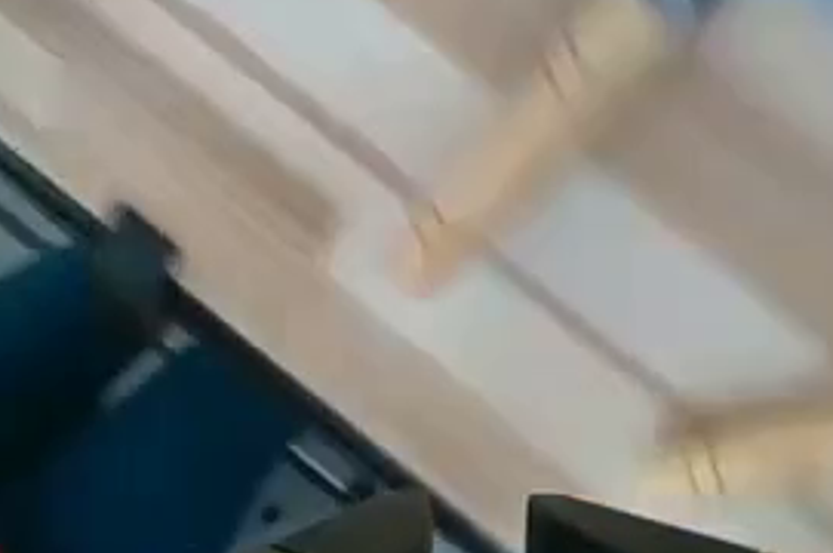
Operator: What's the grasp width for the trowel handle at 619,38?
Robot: 17 millimetres
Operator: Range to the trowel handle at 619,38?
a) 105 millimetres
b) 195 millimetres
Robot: b)
